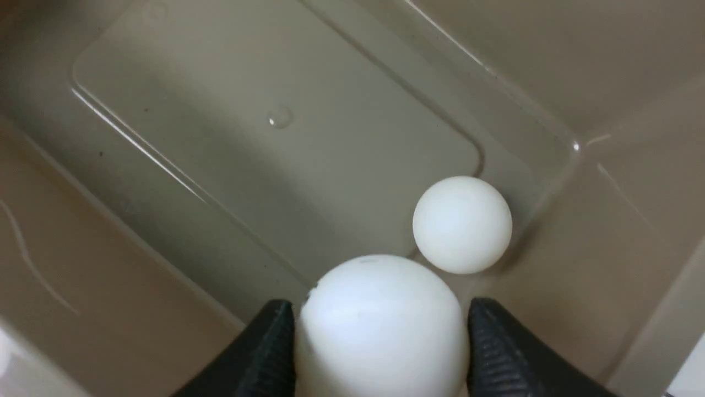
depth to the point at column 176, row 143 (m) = 0.221
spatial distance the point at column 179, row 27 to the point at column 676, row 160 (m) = 0.211
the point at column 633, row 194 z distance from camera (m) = 0.184
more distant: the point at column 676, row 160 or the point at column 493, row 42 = point at column 493, row 42
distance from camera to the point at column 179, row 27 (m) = 0.229
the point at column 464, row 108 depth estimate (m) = 0.235
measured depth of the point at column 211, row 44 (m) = 0.229
